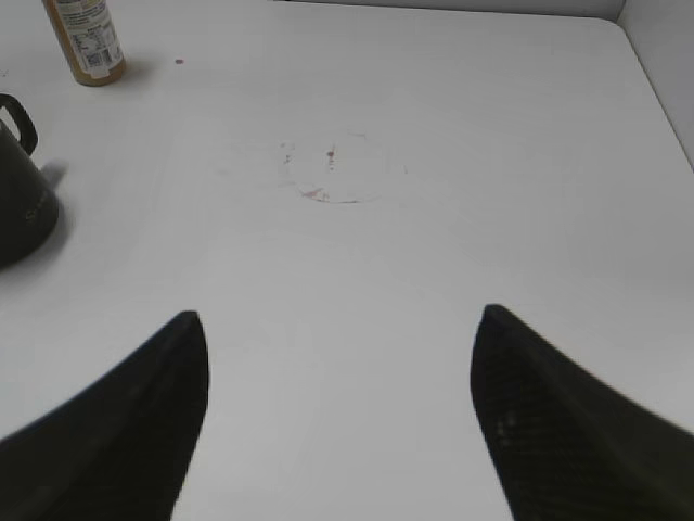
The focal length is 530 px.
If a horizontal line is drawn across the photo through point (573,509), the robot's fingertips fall above it.
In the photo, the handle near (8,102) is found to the left of the gripper.
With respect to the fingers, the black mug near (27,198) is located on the left.
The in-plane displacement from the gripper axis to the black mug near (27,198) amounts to 21.4 centimetres to the left and 5.3 centimetres down.
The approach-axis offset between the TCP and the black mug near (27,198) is 25.6 centimetres.
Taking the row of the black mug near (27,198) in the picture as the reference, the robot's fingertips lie below it.
